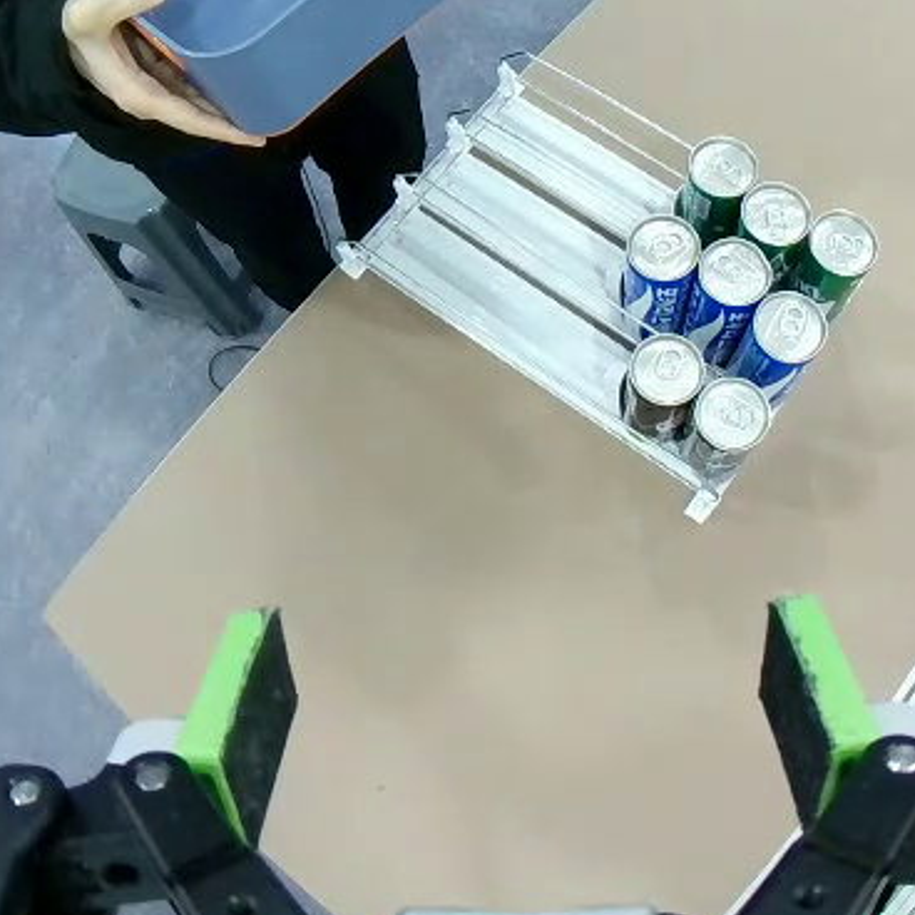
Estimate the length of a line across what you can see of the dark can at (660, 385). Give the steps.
Physical size: about 4.9 cm
Edge pixels: (626, 373), (694, 397)
Apparent size = sqrt((694 - 626)^2 + (397 - 373)^2) = 72 px
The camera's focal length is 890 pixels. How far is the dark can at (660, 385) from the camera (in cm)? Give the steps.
Distance from the camera = focal length * physical size / apparent size = 890 * 4.9 / 72 = 60.6 cm
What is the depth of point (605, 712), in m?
0.64
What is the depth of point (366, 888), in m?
0.60
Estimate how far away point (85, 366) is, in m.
1.72
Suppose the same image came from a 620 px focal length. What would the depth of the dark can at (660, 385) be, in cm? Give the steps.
Distance from the camera = focal length * physical size / apparent size = 620 * 4.9 / 72 = 42.2 cm
